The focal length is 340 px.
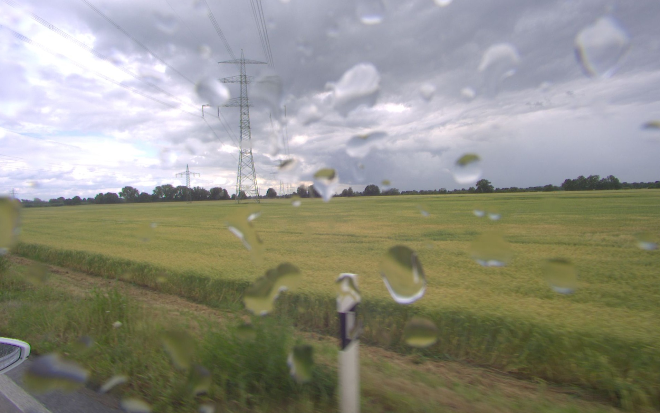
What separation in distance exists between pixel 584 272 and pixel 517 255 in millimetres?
2748

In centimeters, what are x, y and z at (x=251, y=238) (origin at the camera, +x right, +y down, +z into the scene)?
(-458, 178, 1966)

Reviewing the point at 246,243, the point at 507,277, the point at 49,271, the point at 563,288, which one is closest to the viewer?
the point at 563,288

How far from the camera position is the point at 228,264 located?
431 inches

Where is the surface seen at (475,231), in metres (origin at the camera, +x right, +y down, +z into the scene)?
(9.12, 1.49, 21.18)

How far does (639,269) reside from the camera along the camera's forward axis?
376 inches

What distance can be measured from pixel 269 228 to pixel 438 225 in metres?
13.5

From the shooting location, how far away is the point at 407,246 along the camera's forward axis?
15.8 metres

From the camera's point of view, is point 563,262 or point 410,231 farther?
point 410,231

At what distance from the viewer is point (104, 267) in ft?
40.2

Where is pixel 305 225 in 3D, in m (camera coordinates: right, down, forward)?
(-2.16, 1.60, 30.17)

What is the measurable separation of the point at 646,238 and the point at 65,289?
2264 centimetres

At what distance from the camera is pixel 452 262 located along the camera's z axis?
11.2m

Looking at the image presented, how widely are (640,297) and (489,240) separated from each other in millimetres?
9910

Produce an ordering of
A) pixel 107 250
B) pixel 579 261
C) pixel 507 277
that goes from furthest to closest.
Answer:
pixel 107 250 > pixel 579 261 > pixel 507 277

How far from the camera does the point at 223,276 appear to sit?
879cm

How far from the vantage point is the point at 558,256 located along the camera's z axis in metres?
12.1

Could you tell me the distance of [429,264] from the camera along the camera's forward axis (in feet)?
36.3

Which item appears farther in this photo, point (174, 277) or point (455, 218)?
point (455, 218)

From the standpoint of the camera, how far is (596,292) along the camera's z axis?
747cm

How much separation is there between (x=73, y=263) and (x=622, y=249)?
21863 millimetres

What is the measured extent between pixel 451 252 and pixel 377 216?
28383 millimetres

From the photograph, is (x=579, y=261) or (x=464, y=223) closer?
(x=579, y=261)
